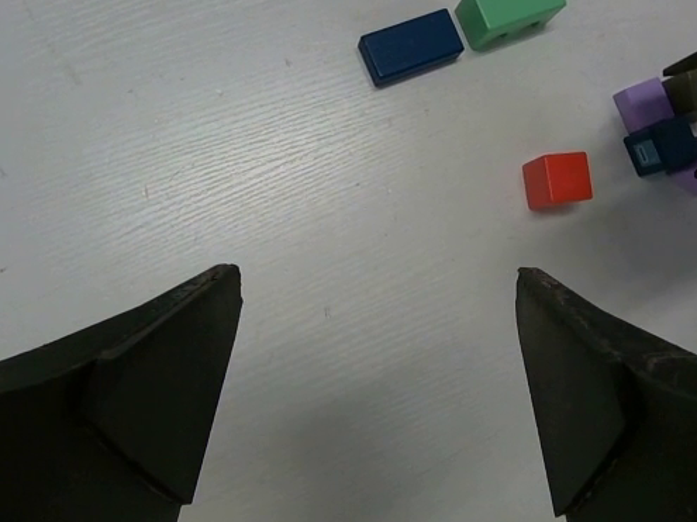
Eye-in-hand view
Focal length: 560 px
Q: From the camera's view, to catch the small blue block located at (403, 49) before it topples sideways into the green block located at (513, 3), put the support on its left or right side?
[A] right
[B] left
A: A
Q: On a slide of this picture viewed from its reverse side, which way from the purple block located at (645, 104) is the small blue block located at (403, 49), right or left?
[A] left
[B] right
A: B
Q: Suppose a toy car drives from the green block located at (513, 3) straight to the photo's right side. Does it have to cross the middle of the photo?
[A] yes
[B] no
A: B
